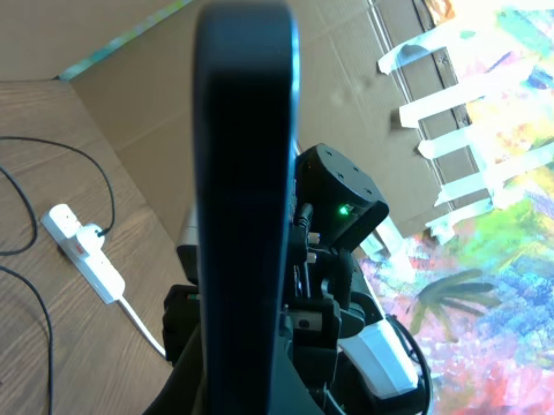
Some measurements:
(1) Estimate how far the phone at column 242, row 173 lies from the socket at column 87, row 248 in the physical scene. Roughly is fine.
Solution: 27 inches
(2) Estimate how far the point at column 124, row 232 lies from the point at column 64, row 81 in the physical scene. Roughly is fine.
Solution: 17 inches
(3) Estimate how far the point at column 28, row 380 lies from the point at column 96, row 382 in the physical scene. Roughly is fine.
Solution: 5 inches
(4) Estimate how far the point at column 468, row 372 lies from the point at column 548, row 263 in the physical scene. Roughly is fine.
Solution: 18 inches
(5) Depth check: is the point at column 28, row 380 in front of the phone at column 242, row 173 from the camera's point of view?
Solution: no
(6) Find the difference in distance from the camera, the point at column 468, row 372 versus the socket at column 87, row 248. Roughly is fine.
Solution: 27 inches
(7) Can you tell me whether the point at column 96, row 382 or the point at column 124, row 232 is closer to the camera?
Solution: the point at column 96, row 382
(8) Tell me by how much the point at column 548, row 263 is farther from the camera than the point at column 64, row 81. Roughly is fine.
Solution: 10 inches
